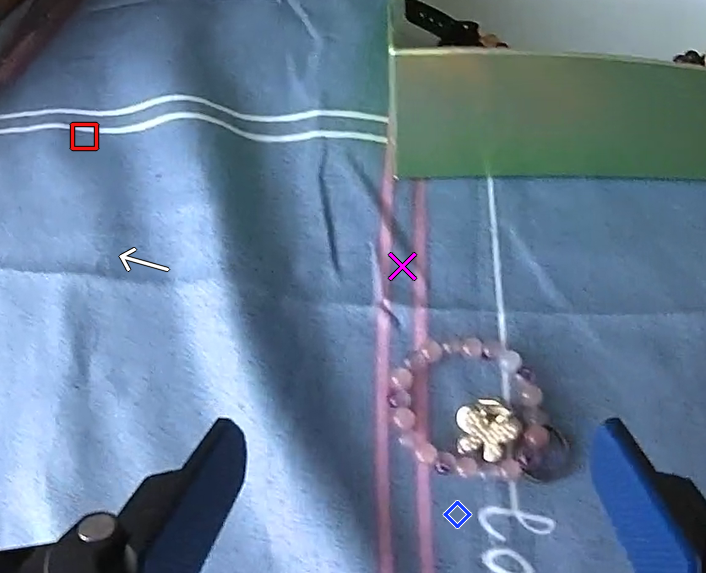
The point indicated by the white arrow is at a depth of 8.8 inches.
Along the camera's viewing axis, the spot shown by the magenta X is 8.1 inches out.
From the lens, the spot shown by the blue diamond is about 6.3 inches away.
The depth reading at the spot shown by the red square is 10.4 inches.
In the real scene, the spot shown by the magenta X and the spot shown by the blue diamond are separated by 3.8 inches, point to point.
